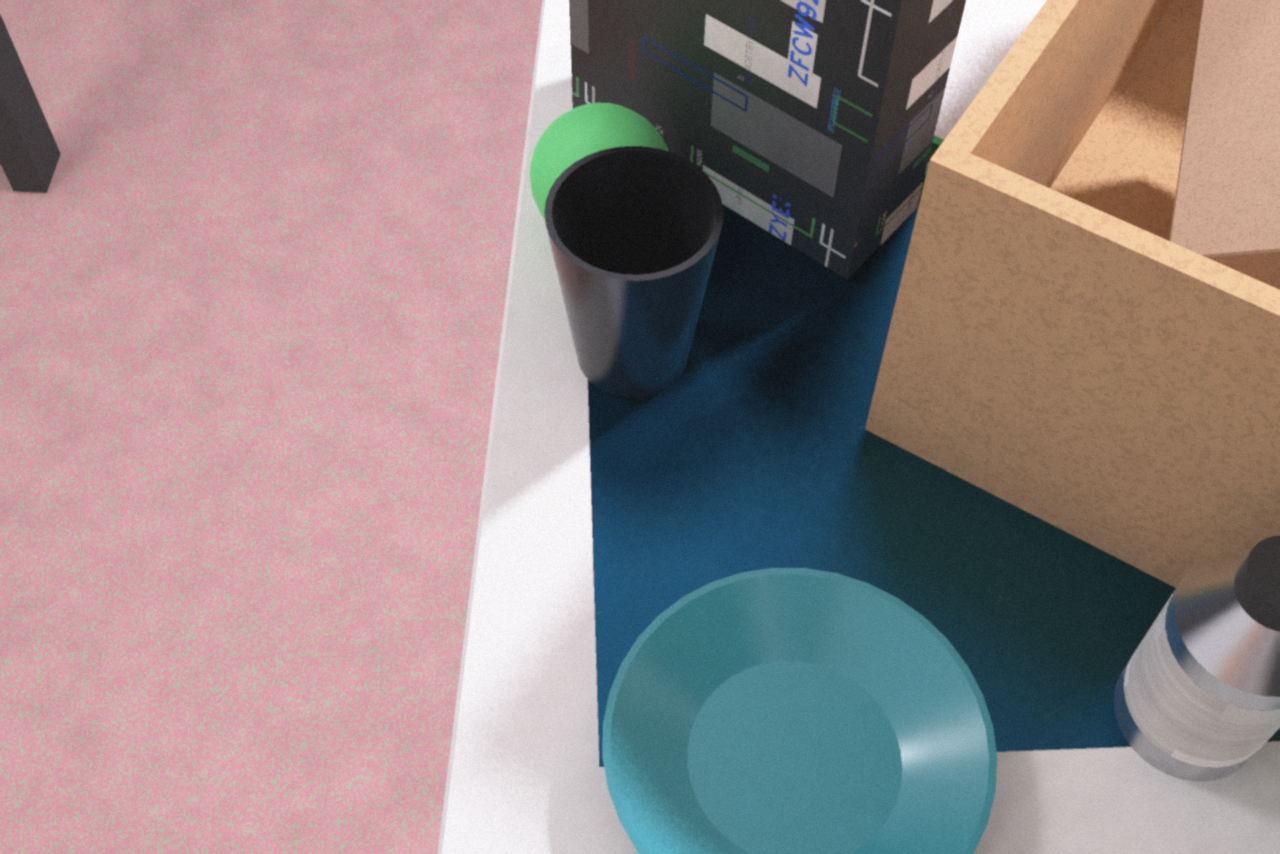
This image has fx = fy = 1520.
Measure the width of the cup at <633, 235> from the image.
approximately 6.6 centimeters
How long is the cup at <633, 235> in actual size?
approximately 10.8 centimeters
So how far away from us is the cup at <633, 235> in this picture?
approximately 67.2 centimeters
